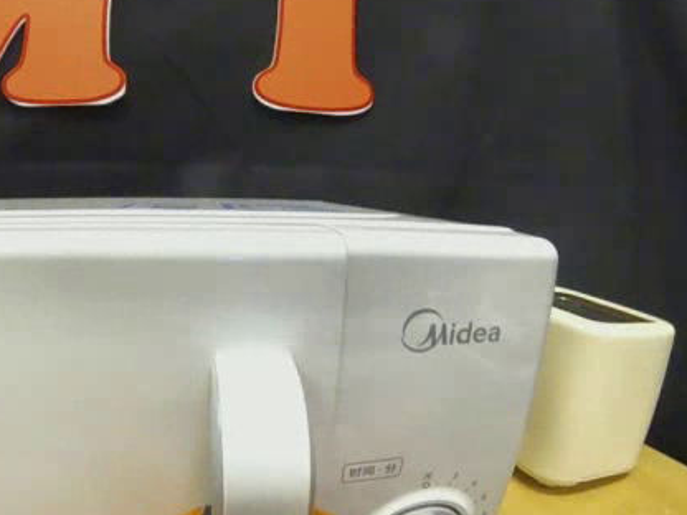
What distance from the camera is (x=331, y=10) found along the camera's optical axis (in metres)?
0.62

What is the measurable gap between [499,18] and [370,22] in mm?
218

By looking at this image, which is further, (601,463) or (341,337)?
(601,463)

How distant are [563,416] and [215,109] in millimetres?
517

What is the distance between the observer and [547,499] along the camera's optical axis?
382 millimetres

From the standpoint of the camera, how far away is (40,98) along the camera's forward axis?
52.2 cm

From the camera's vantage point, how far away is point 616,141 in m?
0.76

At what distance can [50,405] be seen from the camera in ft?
0.41

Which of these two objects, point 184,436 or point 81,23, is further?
point 81,23

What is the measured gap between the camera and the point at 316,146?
2.077 ft

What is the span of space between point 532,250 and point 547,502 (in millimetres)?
338

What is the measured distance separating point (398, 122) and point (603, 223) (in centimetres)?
37.4

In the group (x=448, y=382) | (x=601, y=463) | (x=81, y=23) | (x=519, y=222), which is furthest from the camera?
(x=519, y=222)

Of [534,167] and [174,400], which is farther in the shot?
[534,167]

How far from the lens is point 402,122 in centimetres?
66.9

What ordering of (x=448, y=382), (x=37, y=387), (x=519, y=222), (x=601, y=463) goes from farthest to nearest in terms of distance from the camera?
(x=519, y=222)
(x=601, y=463)
(x=448, y=382)
(x=37, y=387)

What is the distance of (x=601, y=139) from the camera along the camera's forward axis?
0.75 m

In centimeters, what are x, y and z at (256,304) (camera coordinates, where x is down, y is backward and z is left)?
(1.4, -13.7, 2.3)

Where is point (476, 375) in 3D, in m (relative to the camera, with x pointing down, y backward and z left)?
(0.040, -0.155, -0.042)

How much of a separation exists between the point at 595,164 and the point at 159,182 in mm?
638

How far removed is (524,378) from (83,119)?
57.2 cm

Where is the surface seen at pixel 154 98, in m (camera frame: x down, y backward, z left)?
(-0.217, -0.568, 0.214)

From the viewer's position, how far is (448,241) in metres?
0.15
